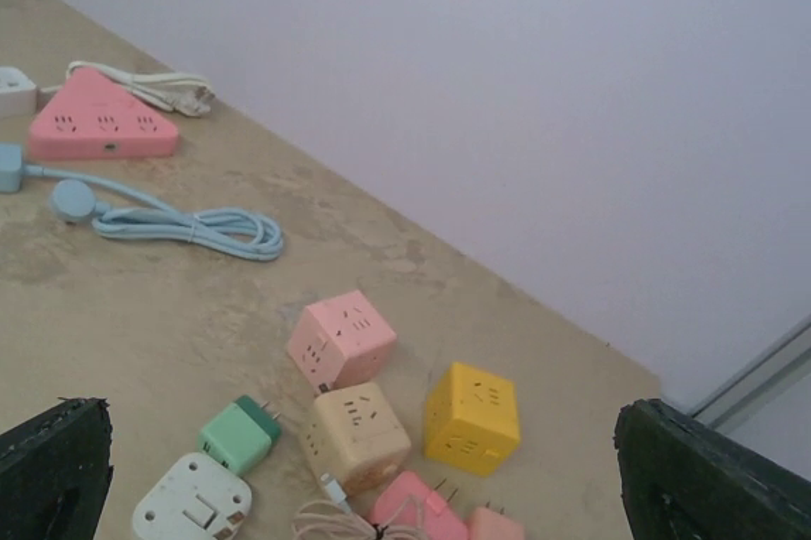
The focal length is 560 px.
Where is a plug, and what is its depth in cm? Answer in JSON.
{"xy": [238, 437], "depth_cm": 37.7}
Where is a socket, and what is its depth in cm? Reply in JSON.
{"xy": [93, 119], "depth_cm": 57.9}
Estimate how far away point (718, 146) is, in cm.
53.8
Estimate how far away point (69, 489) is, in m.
0.083
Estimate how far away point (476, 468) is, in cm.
45.1
